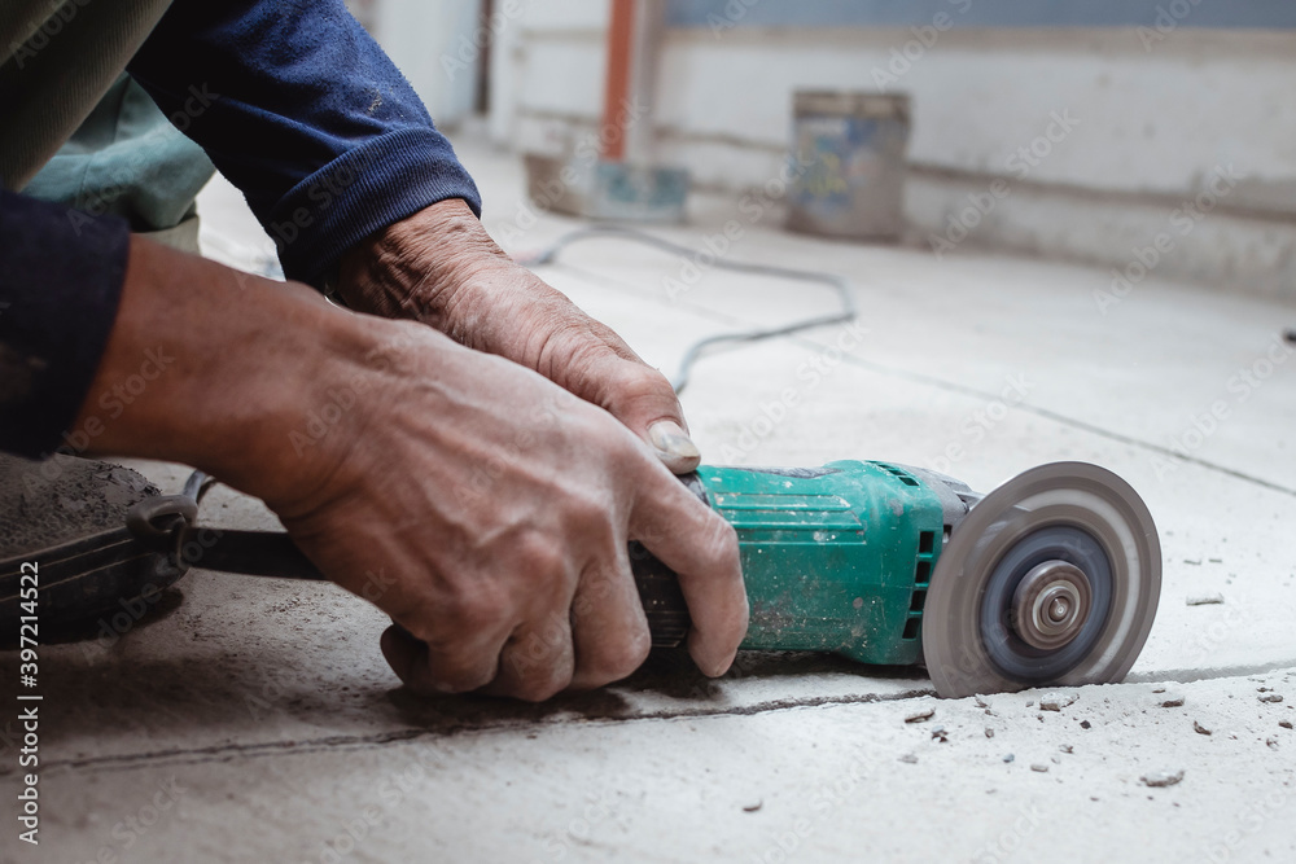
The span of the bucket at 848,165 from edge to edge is 18 cm.
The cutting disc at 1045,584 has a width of 11 cm.
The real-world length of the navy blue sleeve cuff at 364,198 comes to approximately 9 cm.
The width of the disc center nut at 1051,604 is 4 cm.
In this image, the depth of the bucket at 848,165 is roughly 204 cm.
